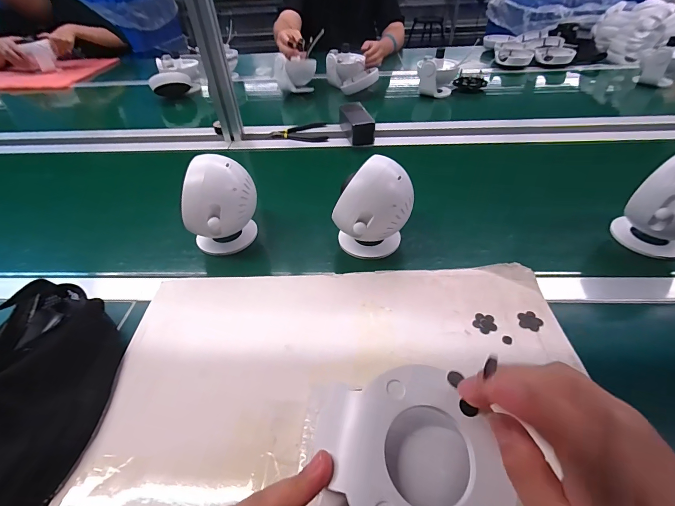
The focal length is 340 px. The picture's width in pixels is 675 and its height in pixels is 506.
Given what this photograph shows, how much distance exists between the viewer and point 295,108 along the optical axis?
3.436ft

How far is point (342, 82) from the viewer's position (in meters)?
1.03

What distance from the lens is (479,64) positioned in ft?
4.41

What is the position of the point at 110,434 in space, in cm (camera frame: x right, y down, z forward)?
(-21.3, 17.0, 31.5)

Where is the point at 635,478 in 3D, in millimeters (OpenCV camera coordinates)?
(113, 85, 127)

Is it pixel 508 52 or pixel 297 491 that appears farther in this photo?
pixel 508 52

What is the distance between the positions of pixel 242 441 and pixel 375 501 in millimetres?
185

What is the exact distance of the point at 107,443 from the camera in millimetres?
310

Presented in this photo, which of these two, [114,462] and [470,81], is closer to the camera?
[114,462]

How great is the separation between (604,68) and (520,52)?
0.974ft

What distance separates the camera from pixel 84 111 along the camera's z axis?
154.3 cm

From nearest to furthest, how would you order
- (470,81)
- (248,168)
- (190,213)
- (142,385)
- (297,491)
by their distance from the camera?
1. (297,491)
2. (142,385)
3. (190,213)
4. (248,168)
5. (470,81)

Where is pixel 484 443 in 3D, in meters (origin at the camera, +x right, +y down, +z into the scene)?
(0.079, 0.103, 0.181)

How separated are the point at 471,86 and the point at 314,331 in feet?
3.13

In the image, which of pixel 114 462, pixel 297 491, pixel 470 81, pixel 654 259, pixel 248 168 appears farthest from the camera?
pixel 470 81

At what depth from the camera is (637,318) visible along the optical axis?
455 millimetres

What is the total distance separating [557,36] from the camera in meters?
1.27

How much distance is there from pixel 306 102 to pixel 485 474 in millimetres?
1065

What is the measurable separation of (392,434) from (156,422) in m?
0.25

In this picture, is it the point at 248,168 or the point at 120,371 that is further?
the point at 248,168

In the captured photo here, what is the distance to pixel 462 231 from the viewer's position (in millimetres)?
526

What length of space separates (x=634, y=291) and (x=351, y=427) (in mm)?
568

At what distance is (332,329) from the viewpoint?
392mm
